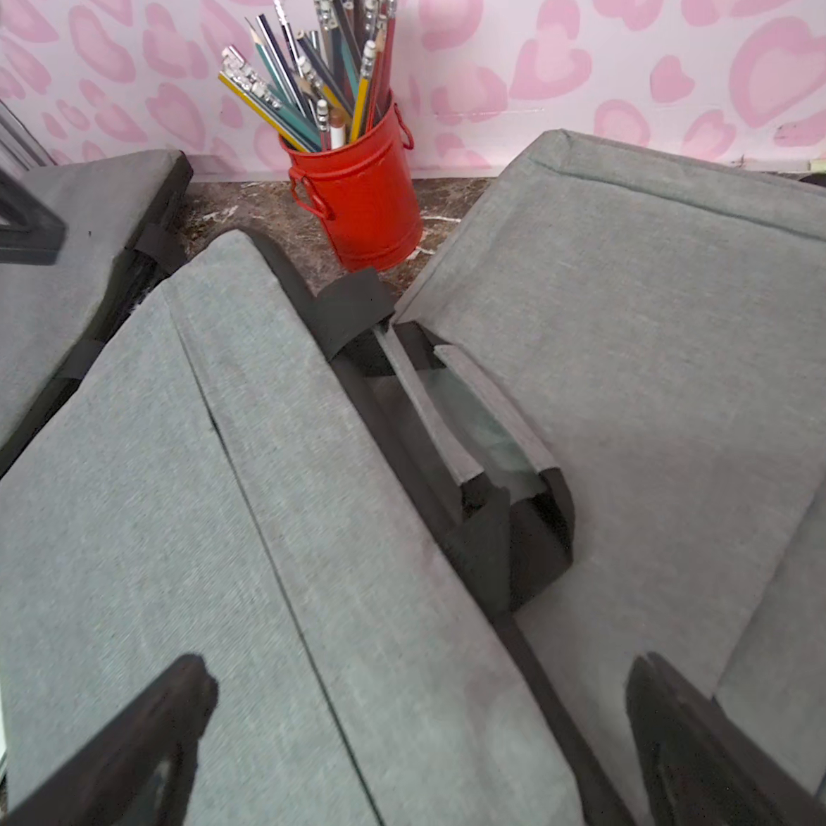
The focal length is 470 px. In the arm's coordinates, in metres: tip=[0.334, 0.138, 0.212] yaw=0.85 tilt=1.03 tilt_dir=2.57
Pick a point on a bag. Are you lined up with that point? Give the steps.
Bag: pixel (194, 533)
Where the gripper would land if it went straight down: (479, 699)
Error right in the image ≈ -0.137 m
Error up in the image ≈ 0.068 m
Image right, in the arm's axes = (cos(yaw), sin(yaw)) = (cos(0.85), sin(0.85)) = (0.660, 0.751)
Image up, in the arm's axes = (-sin(yaw), cos(yaw)) = (-0.751, 0.660)
Move = error right · image right + error up · image up = -0.137 · (0.660, 0.751) + 0.068 · (-0.751, 0.660) = (-0.141, -0.058) m
Target = tip + move = (0.334, 0.138) + (-0.141, -0.058) = (0.193, 0.080) m
Distance to move = √((-0.141)² + (-0.058)²) = 0.152 m
Lined up (within 0.02 m)? 0.152 ≥ 0.02, so no
